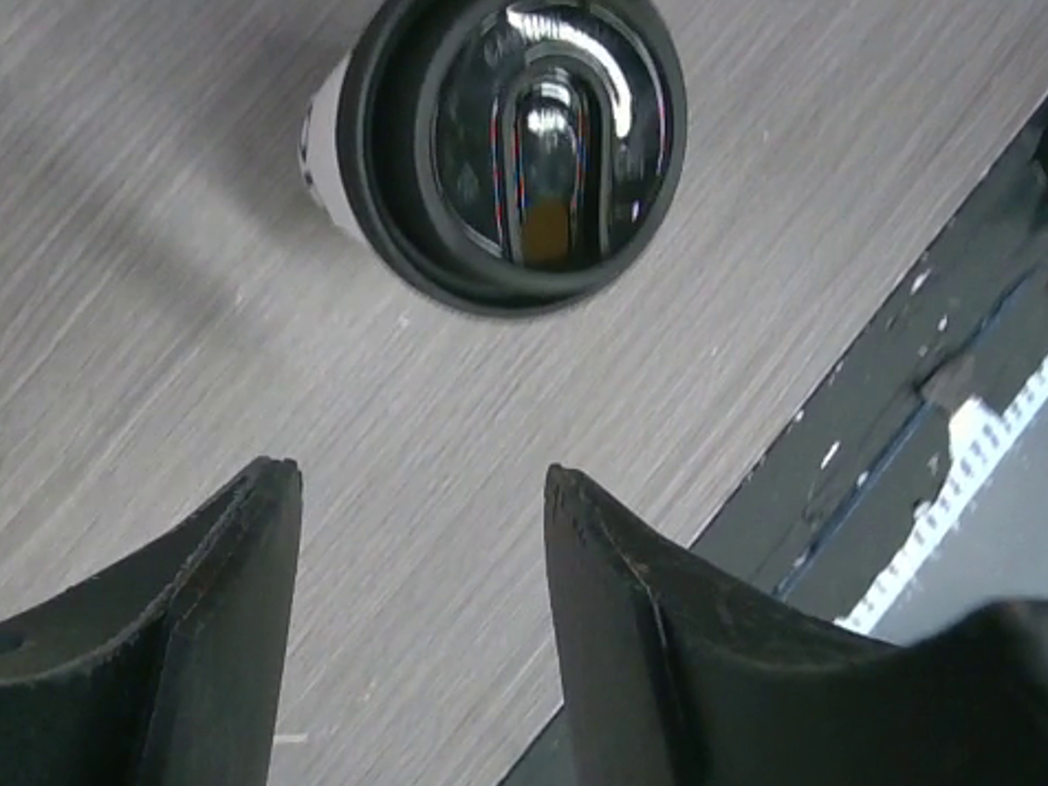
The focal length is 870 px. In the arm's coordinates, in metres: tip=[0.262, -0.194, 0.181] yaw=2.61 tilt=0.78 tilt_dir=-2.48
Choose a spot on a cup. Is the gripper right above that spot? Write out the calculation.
Cup: at (492, 139)
Going straight down, the gripper lands at: (260, 349)
Offset right in the picture ≈ 0.031 m
Offset up in the picture ≈ 0.061 m
Picture right, in the arm's axes = (cos(yaw), sin(yaw)) = (cos(2.61), sin(2.61)) = (-0.862, 0.507)
Picture up, in the arm's axes = (-sin(yaw), cos(yaw)) = (-0.507, -0.862)
Move = offset right × picture right + offset up × picture up = 0.031 × (-0.862, 0.507) + 0.061 × (-0.507, -0.862) = (-0.058, -0.037) m
Target = tip + move = (0.262, -0.194) + (-0.058, -0.037) = (0.204, -0.231) m
Length of the move = √((-0.058)² + (-0.037)²) = 0.069 m
Lined up (within 0.02 m)? 0.069 ≥ 0.02, so no
